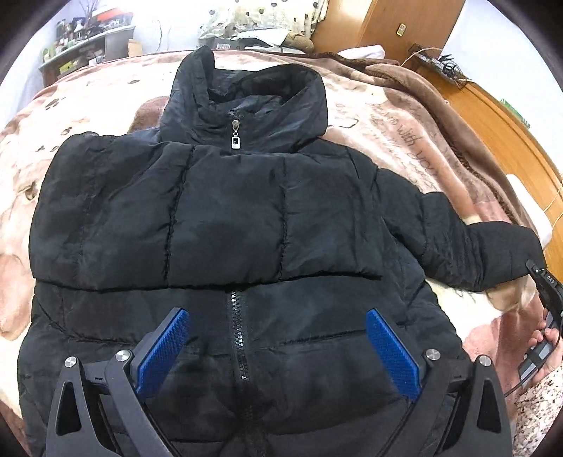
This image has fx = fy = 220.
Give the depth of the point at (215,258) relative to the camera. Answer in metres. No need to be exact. Around 0.16 metres.
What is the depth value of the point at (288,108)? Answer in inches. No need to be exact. Looks like 11 inches.
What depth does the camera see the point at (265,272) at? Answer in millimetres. It's about 178 millimetres away.
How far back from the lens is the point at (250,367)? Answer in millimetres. The camera is 143 millimetres from the point at (250,367).
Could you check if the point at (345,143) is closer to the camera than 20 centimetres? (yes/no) no
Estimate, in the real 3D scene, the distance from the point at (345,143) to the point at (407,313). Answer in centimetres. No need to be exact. It's about 31 centimetres.
